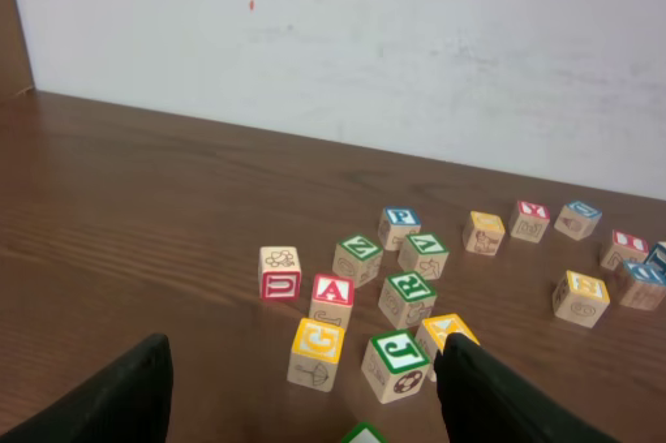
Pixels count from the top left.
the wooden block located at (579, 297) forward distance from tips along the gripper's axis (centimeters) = 20.3
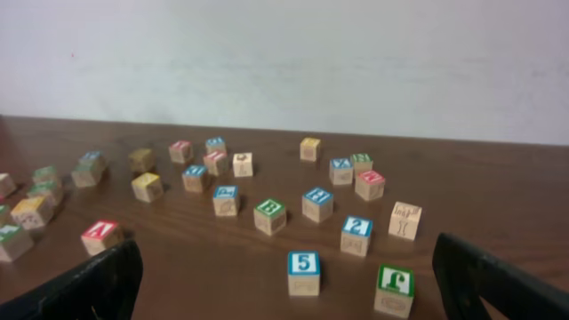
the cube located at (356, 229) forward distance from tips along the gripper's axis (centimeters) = 18.5
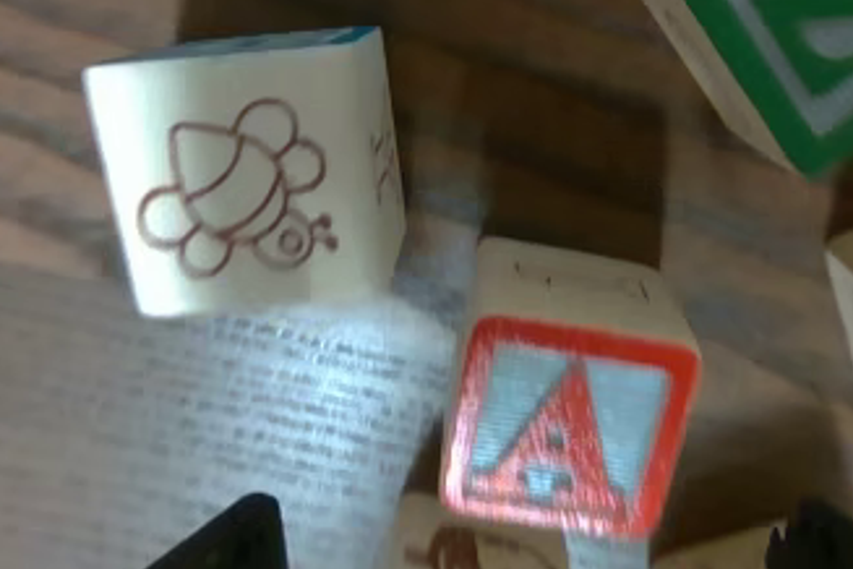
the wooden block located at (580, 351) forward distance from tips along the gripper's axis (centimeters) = 1.7
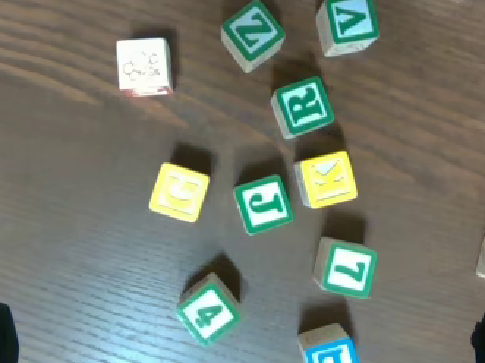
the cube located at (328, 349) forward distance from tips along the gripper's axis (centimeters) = 14.0
